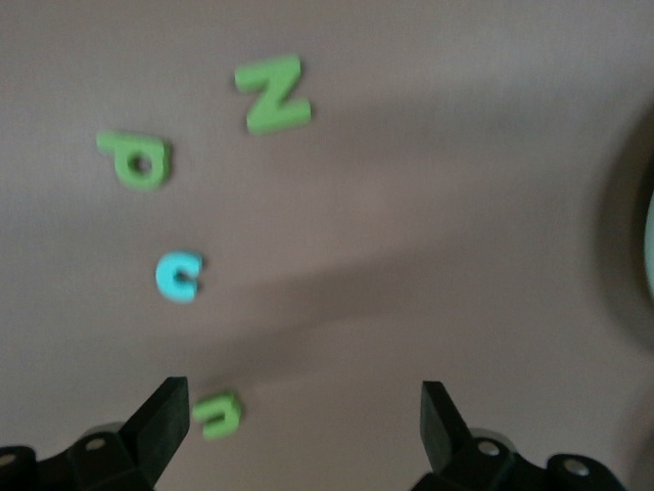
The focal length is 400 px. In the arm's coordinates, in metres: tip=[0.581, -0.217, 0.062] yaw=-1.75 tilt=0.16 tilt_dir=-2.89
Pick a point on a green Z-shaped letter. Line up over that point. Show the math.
Green Z-shaped letter: pixel (276, 76)
Spot straight below the gripper: (304, 331)
Gap right in the image ≈ -0.009 m
Gap up in the image ≈ 0.138 m
Image right, in the arm's axes = (cos(yaw), sin(yaw)) = (cos(-1.75), sin(-1.75)) = (-0.178, -0.984)
Image up, in the arm's axes = (-sin(yaw), cos(yaw)) = (0.984, -0.178)
Move = gap right × image right + gap up × image up = -0.009 × (-0.178, -0.984) + 0.138 × (0.984, -0.178) = (0.137, -0.016) m
Goal = tip + move = (0.581, -0.217) + (0.137, -0.016) = (0.718, -0.233) m
Length of the move = √(0.137² + (-0.016)²) = 0.138 m
Lined up already (within 0.02 m)? 0.138 ≥ 0.02, so no
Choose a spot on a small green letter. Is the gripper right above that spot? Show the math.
Small green letter: pixel (130, 148)
Spot straight below the gripper: (304, 331)
Gap right in the image ≈ -0.082 m
Gap up in the image ≈ 0.104 m
Image right, in the arm's axes = (cos(yaw), sin(yaw)) = (cos(-1.75), sin(-1.75)) = (-0.178, -0.984)
Image up, in the arm's axes = (-sin(yaw), cos(yaw)) = (0.984, -0.178)
Move = gap right × image right + gap up × image up = -0.082 × (-0.178, -0.984) + 0.104 × (0.984, -0.178) = (0.117, 0.062) m
Goal = tip + move = (0.581, -0.217) + (0.117, 0.062) = (0.698, -0.155) m
Length of the move = √(0.117² + 0.062²) = 0.132 m
Lined up (within 0.02 m)? 0.132 ≥ 0.02, so no
